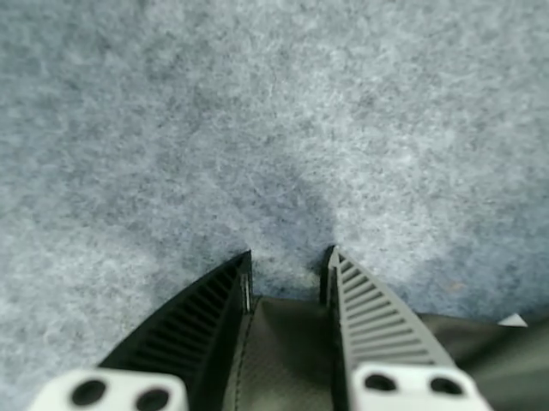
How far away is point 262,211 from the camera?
0.130m

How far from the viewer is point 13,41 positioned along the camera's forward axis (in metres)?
0.114

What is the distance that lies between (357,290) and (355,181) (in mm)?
39

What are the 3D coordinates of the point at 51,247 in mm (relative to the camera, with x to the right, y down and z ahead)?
(-74, 16, 133)

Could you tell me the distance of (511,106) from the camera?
12.0 cm

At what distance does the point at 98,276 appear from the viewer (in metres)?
0.137

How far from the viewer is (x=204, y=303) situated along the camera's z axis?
10.3 cm

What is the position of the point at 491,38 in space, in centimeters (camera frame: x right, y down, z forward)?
(6.6, -4.8, 11.5)

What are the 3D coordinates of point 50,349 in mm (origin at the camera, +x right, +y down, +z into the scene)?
(-81, 55, 145)

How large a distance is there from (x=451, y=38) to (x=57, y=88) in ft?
0.387

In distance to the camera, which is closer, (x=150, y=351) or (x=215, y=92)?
(x=150, y=351)

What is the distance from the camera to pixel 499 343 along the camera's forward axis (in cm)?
12.8

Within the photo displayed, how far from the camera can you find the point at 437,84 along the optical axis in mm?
119

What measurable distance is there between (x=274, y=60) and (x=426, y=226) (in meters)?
0.074

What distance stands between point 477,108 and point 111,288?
135mm

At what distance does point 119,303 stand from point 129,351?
0.061 m

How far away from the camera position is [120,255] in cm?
13.4

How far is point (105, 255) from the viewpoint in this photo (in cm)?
13.4

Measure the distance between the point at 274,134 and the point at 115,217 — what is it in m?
0.059

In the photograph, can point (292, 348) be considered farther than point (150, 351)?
Yes
